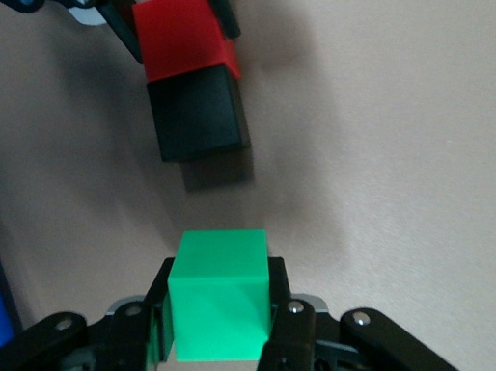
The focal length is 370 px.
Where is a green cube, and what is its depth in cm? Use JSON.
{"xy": [219, 278], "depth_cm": 12.4}
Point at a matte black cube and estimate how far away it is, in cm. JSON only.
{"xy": [200, 120], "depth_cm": 15.1}
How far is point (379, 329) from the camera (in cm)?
10.3
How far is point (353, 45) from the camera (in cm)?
18.3
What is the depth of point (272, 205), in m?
0.184
